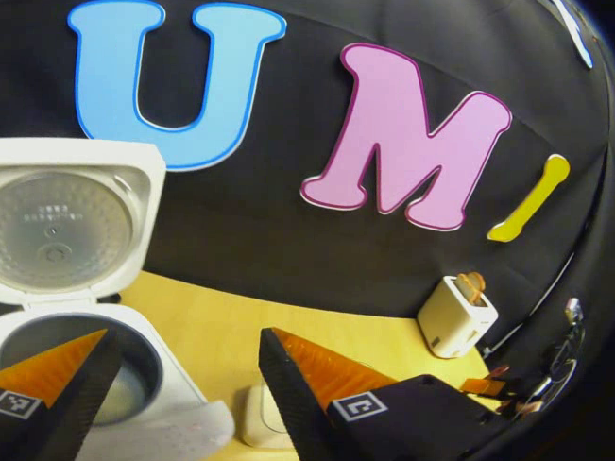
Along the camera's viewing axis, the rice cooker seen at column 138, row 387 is 0.334 meters out.
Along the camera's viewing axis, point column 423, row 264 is 0.677 meters out.
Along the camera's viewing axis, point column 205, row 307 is 0.651 meters out.
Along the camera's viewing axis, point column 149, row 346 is 0.318 meters out.
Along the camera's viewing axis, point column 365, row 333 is 0.737 meters out.
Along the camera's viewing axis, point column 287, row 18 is 0.330 meters out.
